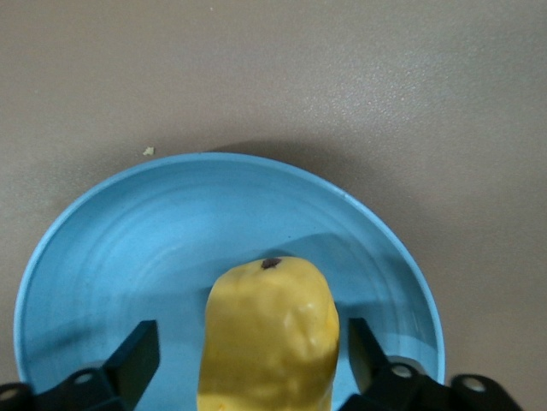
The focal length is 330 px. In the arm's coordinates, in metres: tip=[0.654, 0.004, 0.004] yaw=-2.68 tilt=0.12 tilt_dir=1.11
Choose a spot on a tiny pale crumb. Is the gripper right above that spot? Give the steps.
Tiny pale crumb: at (148, 151)
Spot straight below the gripper: (253, 327)
Offset right in the picture ≈ -0.051 m
Offset up in the picture ≈ 0.087 m
Picture right, in the arm's axes = (cos(yaw), sin(yaw)) = (cos(-2.68), sin(-2.68)) = (-0.895, -0.445)
Picture up, in the arm's axes = (-sin(yaw), cos(yaw)) = (0.445, -0.895)
Move = offset right × picture right + offset up × picture up = -0.051 × (-0.895, -0.445) + 0.087 × (0.445, -0.895) = (0.084, -0.055) m
New position = tip + move = (0.654, 0.004) + (0.084, -0.055) = (0.738, -0.051) m
Distance to move = √(0.084² + (-0.055)²) = 0.100 m
Lined up (within 0.02 m)? 0.100 ≥ 0.02, so no
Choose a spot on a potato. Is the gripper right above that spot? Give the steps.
Potato: at (271, 333)
Spot straight below the gripper: (253, 327)
Offset right in the picture ≈ 0.012 m
Offset up in the picture ≈ 0.018 m
Picture right, in the arm's axes = (cos(yaw), sin(yaw)) = (cos(-2.68), sin(-2.68)) = (-0.895, -0.445)
Picture up, in the arm's axes = (-sin(yaw), cos(yaw)) = (0.445, -0.895)
Move = offset right × picture right + offset up × picture up = 0.012 × (-0.895, -0.445) + 0.018 × (0.445, -0.895) = (-0.003, -0.021) m
New position = tip + move = (0.654, 0.004) + (-0.003, -0.021) = (0.651, -0.017) m
Distance to move = √((-0.003)² + (-0.021)²) = 0.021 m
Lined up (within 0.02 m)? 0.021 ≥ 0.02, so no
